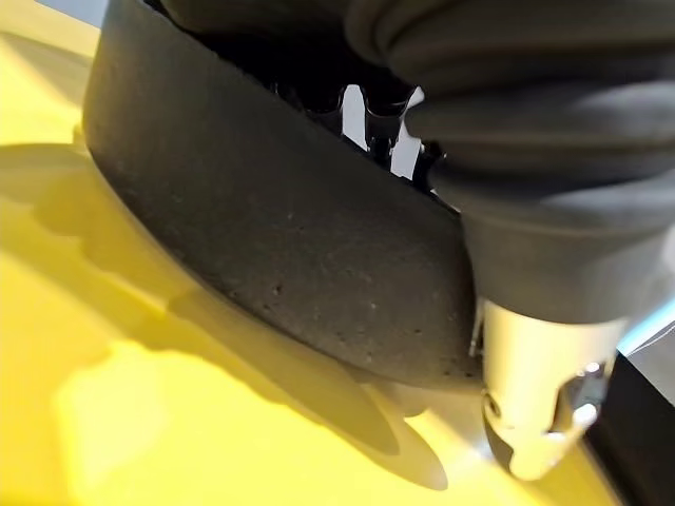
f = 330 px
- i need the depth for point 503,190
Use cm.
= 5.6
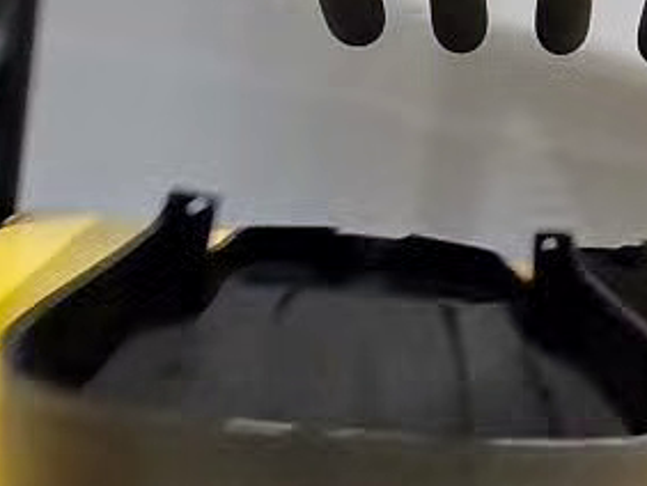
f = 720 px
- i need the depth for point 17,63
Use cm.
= 58.1
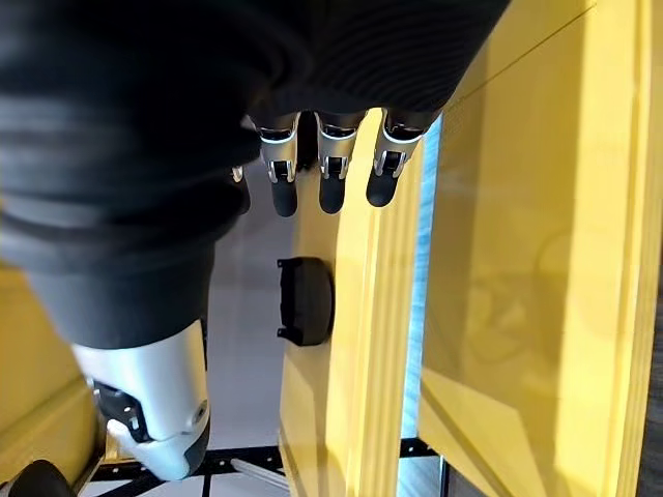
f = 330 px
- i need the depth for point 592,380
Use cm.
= 33.6
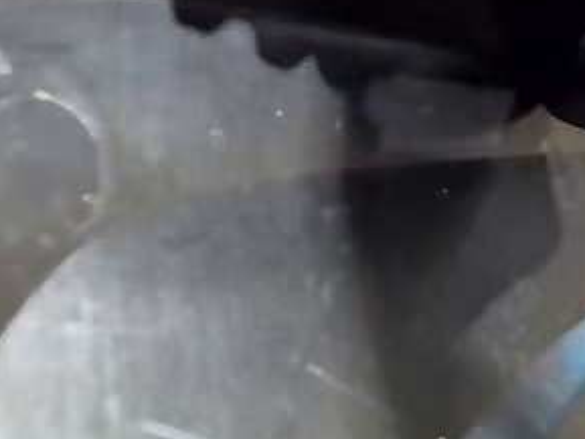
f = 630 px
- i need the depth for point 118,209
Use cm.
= 8.0
